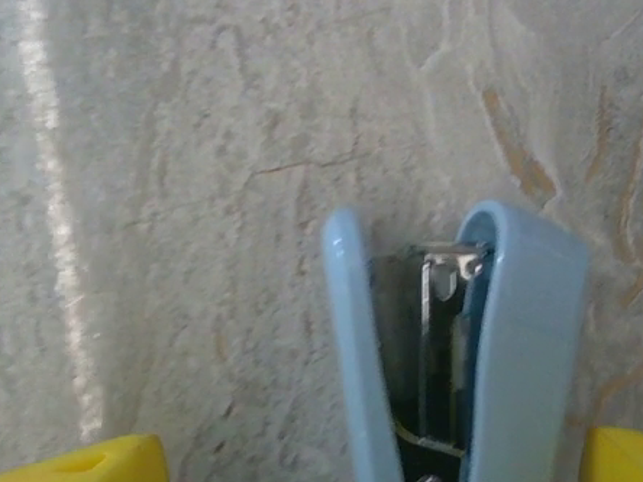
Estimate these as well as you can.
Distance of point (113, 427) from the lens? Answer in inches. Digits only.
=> 4
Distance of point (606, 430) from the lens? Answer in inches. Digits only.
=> 3
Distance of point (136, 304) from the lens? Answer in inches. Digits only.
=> 4
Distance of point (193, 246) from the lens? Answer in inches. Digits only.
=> 4
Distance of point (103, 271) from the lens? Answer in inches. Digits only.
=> 4
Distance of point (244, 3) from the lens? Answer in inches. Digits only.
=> 4
